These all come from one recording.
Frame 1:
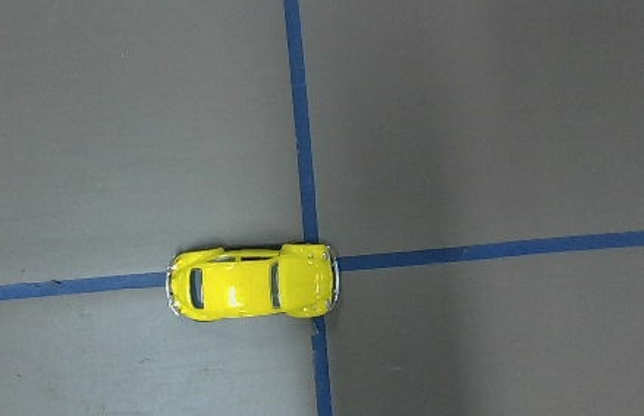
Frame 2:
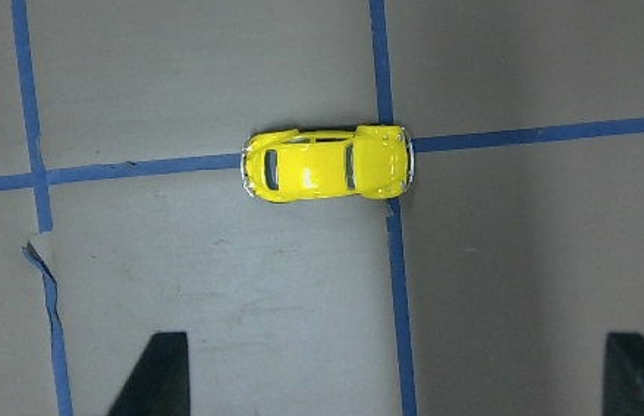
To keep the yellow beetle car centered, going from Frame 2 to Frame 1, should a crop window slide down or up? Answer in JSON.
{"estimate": "down"}
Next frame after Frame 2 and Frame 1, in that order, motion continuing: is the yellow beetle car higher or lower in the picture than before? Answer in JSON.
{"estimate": "lower"}
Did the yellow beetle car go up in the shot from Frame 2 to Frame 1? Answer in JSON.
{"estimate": "no"}
